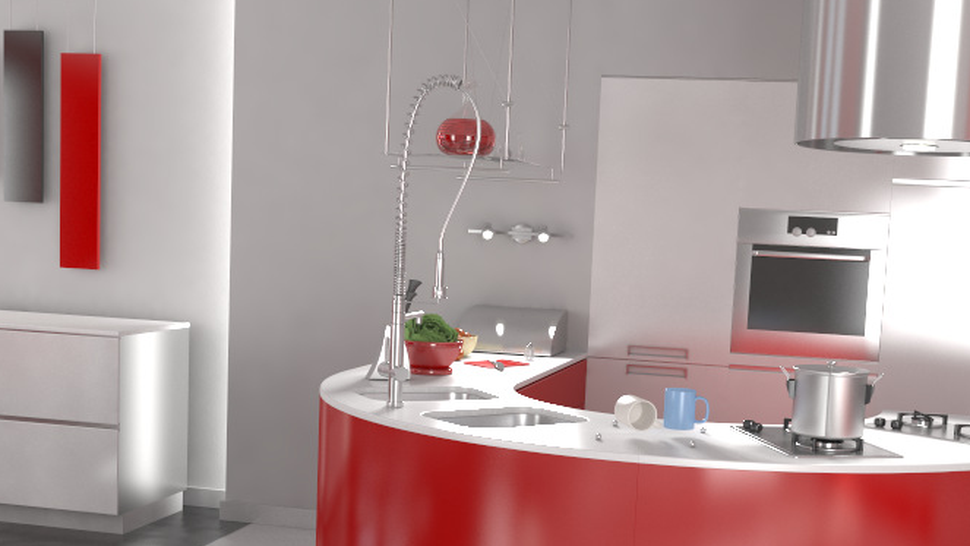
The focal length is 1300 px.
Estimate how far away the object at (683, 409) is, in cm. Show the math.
Opposite edges: (664, 409), (710, 409)
Real size ≈ 11.9 cm
Size in the image = 710 - 664 = 46 px
Depth = focal length × real size / size in the image = 1300 × 11.9 / 46 = 336.3 cm
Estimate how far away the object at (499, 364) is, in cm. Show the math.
Opposite edges: (463, 364), (529, 363)
Real size ≈ 24.6 cm
Size in the image = √((529 - 463)² + (364 - 363)²) = 66 px
Depth = focal length × real size / size in the image = 1300 × 24.6 / 66 = 484.5 cm
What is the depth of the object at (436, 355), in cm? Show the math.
Opposite edges: (407, 354), (460, 355)
Real size ≈ 18.5 cm
Size in the image = √((460 - 407)² + (355 - 354)²) = 53 px
Depth = focal length × real size / size in the image = 1300 × 18.5 / 53 = 453.8 cm
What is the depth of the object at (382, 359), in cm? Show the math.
Opposite edges: (387, 325), (387, 379)
Real size ≈ 17.8 cm
Size in the image = 379 - 325 = 54 px
Depth = focal length × real size / size in the image = 1300 × 17.8 / 54 = 428.5 cm
